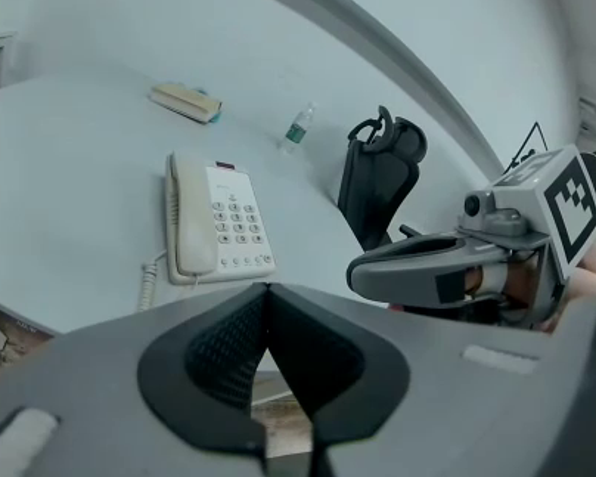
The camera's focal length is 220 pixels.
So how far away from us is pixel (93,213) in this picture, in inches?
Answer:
9.2 in from the camera.
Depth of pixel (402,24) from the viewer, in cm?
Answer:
I'd say 74.1 cm.
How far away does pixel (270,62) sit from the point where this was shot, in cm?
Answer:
86.3 cm.
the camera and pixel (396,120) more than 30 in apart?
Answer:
Yep.
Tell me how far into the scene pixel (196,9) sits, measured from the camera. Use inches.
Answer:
About 23.5 in.
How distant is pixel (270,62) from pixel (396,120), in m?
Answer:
It's about 0.728 m.
